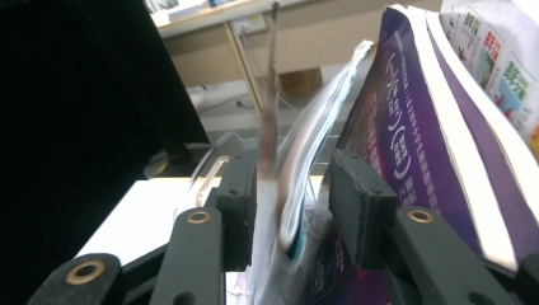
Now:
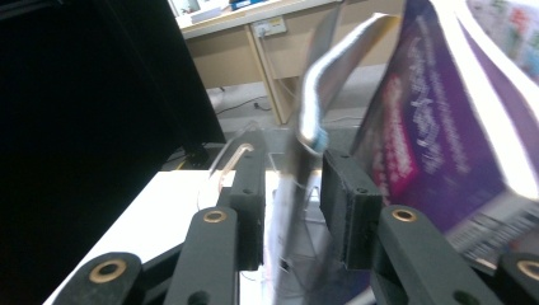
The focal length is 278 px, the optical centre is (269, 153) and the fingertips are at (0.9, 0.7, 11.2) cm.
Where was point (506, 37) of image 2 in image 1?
[481, 61]
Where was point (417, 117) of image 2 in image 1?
[394, 145]
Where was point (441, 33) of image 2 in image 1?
[416, 52]
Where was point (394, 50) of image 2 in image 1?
[372, 63]
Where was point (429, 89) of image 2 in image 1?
[401, 113]
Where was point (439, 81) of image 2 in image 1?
[411, 108]
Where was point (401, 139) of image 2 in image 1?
[376, 163]
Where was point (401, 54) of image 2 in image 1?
[378, 68]
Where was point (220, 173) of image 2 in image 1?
[202, 181]
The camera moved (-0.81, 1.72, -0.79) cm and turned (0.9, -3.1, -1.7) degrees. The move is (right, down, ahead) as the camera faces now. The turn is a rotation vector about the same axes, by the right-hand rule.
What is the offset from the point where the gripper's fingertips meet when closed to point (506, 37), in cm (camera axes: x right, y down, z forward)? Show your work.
Same point in image 1: (481, 61)
Lens distortion: small
Without the rotation = (481, 61) rotated by (-0.9, 3.1, 1.7) degrees = (507, 69)
Shift in y = 69 - 37 = 32 px
Pixels from centre = 69 - 153 = -84 px
Depth = (focal length × move down - pixels from centre × move ahead) / shift = (278 × 1.72 - (-84) × (-0.79)) / 32 = (478.16 - 66.36) / 32 = 411.8 / 32 = 12.9 cm
Right of the camera = (x - centre x) × depth / focal length = (506 - 269) × 12.9 / 278 = 11.0 cm
Down from the camera = (y - centre y) × depth / focal length = (37 - 153) × 12.9 / 278 = -5.4 cm
From the fingertips = (right, down, depth) - fingertips = (11.0, -5.4, 12.9) - (0.9, 0.7, 11.2) = (10.1, -6.1, 1.7) cm
Would the fingertips close on that exact spot? no
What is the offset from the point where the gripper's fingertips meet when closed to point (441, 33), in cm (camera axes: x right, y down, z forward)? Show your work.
Same point in image 1: (416, 52)
Lens distortion: small
Without the rotation = (416, 52) rotated by (-0.9, 3.1, 1.7) degrees = (438, 59)
Shift in y = 59 - 33 = 26 px
Pixels from centre = 59 - 153 = -94 px
Depth = (focal length × move down - pixels from centre × move ahead) / shift = (278 × 1.72 - (-94) × (-0.79)) / 26 = (478.16 - 74.26) / 26 = 403.9 / 26 = 15.5 cm
Right of the camera ≈ 9.7 cm
Down from the camera ≈ -6.8 cm
From the fingertips = (right, down, depth) - fingertips = (9.7, -6.8, 15.5) - (0.9, 0.7, 11.2) = (8.8, -7.5, 4.3) cm
Would the fingertips close on that exact spot? no
